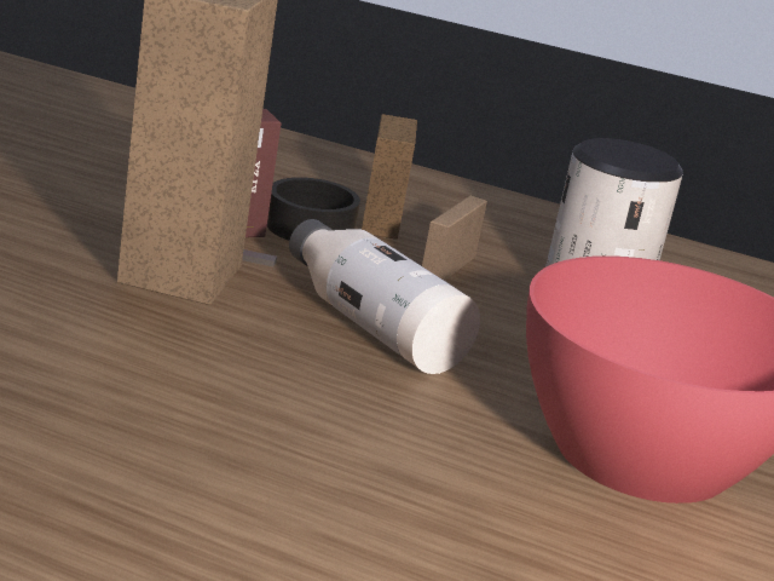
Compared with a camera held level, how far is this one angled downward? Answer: Roughly 24°
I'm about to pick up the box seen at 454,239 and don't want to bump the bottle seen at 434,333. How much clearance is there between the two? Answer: Roughly 5 cm
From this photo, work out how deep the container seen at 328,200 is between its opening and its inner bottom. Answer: Roughly 2 cm
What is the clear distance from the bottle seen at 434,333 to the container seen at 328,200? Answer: Roughly 4 cm
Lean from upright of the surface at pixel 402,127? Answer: Roughly 90°
